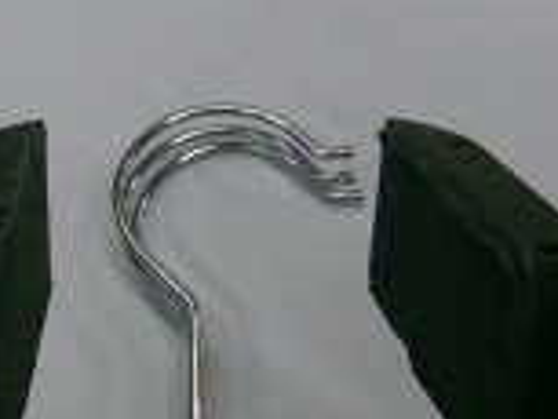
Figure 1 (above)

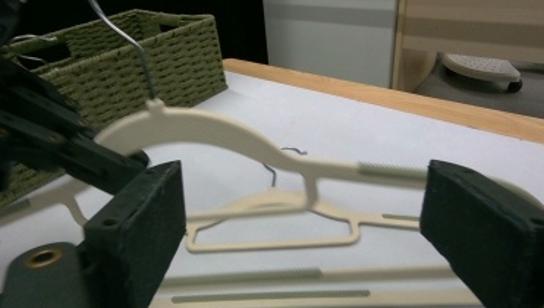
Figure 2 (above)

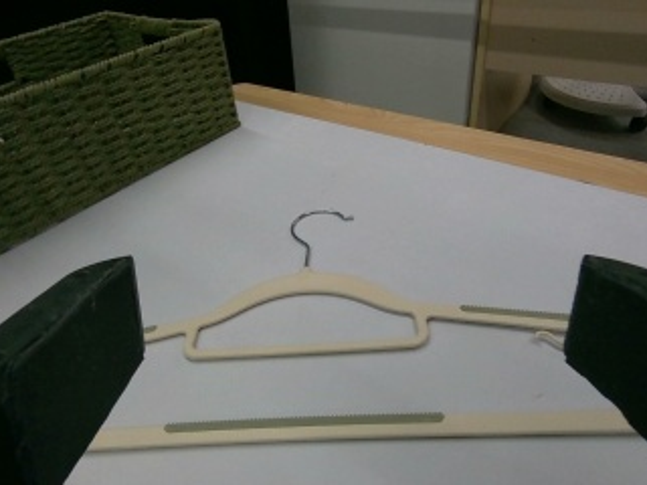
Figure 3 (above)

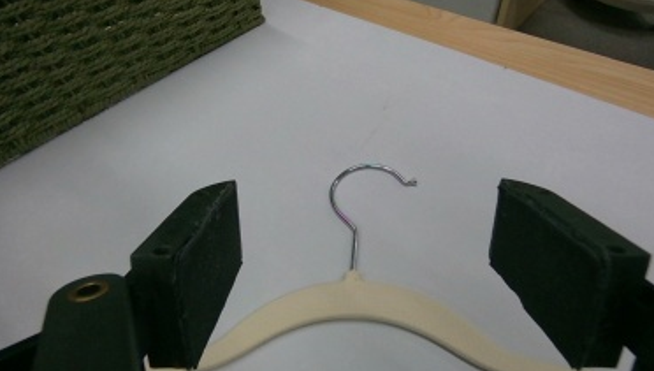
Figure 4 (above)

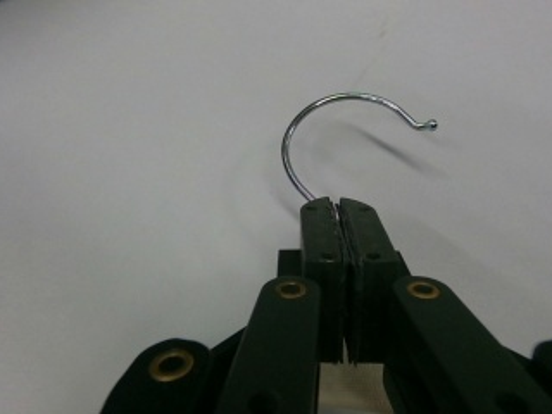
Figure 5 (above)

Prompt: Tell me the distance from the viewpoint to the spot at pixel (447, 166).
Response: about 5.2 inches

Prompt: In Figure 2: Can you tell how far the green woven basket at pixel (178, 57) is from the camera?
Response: about 18.7 inches

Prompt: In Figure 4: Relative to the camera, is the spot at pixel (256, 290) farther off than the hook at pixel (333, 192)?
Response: no

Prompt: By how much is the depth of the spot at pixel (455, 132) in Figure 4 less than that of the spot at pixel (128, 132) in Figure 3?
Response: 6.9 inches

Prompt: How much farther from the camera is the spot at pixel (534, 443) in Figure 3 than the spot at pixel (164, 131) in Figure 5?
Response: 2.2 inches

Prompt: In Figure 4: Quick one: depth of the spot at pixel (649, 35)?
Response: about 52.5 inches

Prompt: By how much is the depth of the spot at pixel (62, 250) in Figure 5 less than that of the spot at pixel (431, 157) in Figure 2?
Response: 8.2 inches

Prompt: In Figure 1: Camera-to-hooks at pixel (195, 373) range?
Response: about 6.3 inches

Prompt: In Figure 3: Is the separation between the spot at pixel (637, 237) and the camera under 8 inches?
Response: no

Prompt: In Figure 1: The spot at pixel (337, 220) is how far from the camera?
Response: about 7.2 inches

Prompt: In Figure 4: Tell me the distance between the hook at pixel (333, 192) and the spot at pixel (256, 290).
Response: about 2.9 inches

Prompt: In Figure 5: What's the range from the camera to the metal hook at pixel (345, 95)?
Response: about 6.1 inches

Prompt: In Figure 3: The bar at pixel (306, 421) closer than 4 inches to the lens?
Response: no

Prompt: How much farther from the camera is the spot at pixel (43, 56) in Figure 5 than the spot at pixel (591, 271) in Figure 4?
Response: 4.7 inches

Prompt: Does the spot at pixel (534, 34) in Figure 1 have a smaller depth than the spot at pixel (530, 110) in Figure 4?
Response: yes

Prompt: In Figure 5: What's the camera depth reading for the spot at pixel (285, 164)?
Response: about 5.5 inches

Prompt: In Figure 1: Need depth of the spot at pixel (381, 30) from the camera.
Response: about 8.4 inches

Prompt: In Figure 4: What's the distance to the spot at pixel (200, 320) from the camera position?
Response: about 3.0 inches

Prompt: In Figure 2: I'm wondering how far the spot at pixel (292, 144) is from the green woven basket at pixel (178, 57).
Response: about 8.8 inches

